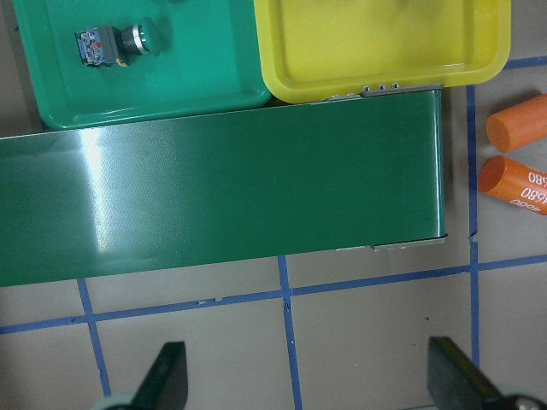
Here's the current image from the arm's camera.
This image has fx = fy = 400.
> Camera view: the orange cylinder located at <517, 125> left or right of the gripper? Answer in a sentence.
For the orange cylinder located at <517, 125>, it's right.
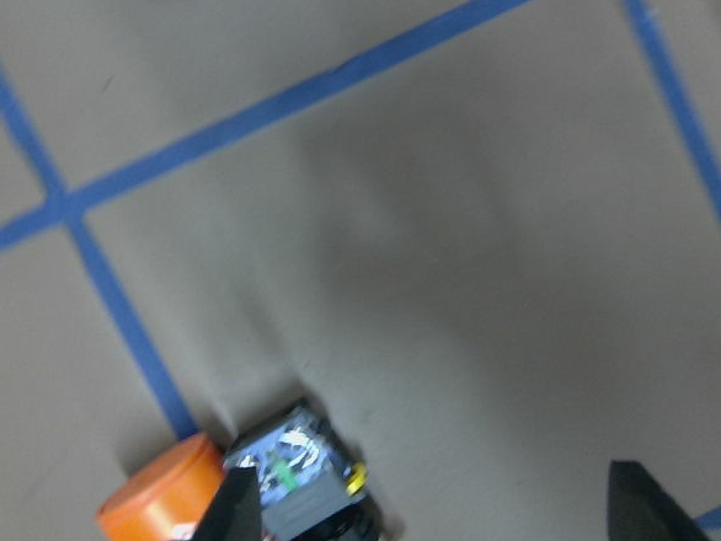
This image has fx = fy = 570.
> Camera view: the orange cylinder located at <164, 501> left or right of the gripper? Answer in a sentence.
For the orange cylinder located at <164, 501>, it's left.
